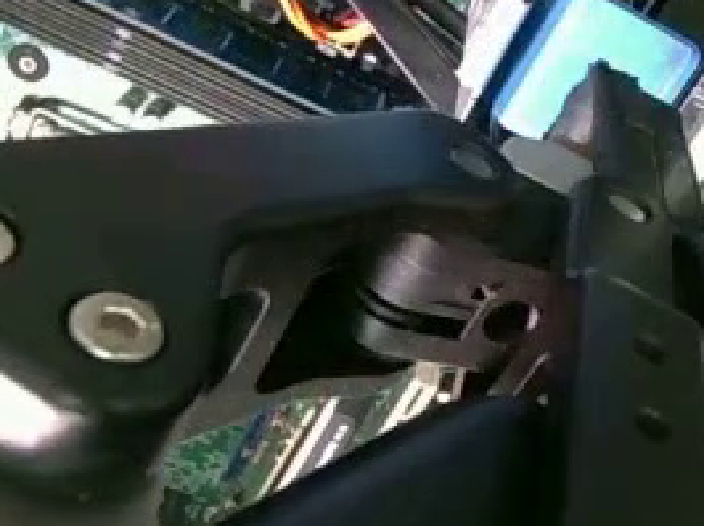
* **the spot at pixel (676, 80) range from camera:** 6.1 inches
* **depth reading for the spot at pixel (168, 244):** 3.3 inches
* **the spot at pixel (33, 207) camera depth:** 3.2 inches
* **line length the spot at pixel (33, 207) to the spot at pixel (168, 244):** 0.4 inches
* **depth of the spot at pixel (617, 75):** 6.0 inches
